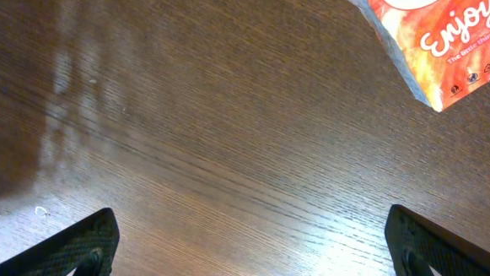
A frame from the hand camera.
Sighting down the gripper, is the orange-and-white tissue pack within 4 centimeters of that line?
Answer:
No
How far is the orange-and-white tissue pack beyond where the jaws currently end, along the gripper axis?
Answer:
5.4 centimeters from the fingertips.
